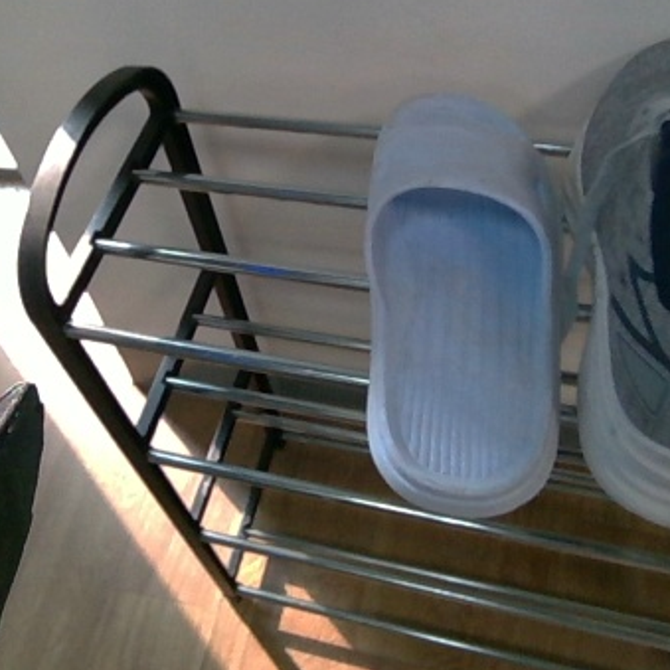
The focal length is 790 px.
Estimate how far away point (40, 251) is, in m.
0.406
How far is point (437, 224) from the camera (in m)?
0.417
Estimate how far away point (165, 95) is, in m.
0.515
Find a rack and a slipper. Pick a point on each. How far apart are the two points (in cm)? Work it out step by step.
Rack: pixel (220, 396), depth ≈ 60.3 cm
Slipper: pixel (461, 242), depth ≈ 40.9 cm
Difference across the image ≈ 18.9 cm
Depth difference = 60.3 − 40.9 = 19.4 cm
Distance = √(difference across the image² + depth difference²) = √(18.9² + 19.4²) = 27.1 cm
